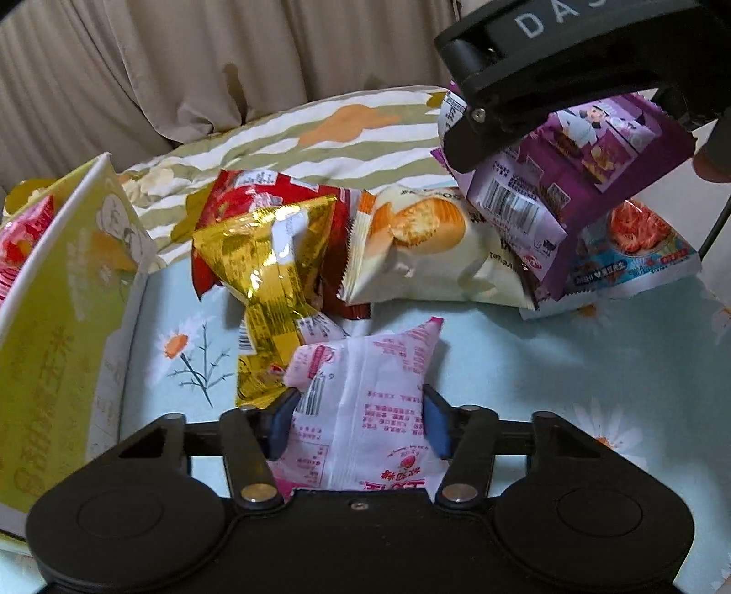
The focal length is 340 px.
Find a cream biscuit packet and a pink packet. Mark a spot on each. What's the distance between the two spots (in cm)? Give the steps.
Cream biscuit packet: pixel (417, 244), depth ~ 17.3 cm
Pink packet: pixel (356, 436), depth ~ 12.3 cm
Gap across the image ~ 8.8 cm
Depth gap = 17.3 - 12.3 = 5.0 cm
Total distance = sqrt(gap across the image**2 + depth gap**2) = sqrt(8.8**2 + 5.0**2) = 10.1 cm
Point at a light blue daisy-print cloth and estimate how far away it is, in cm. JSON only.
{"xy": [638, 372], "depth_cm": 15.5}
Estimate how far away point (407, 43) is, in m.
1.004
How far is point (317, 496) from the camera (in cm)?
6.2
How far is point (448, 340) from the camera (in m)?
0.196
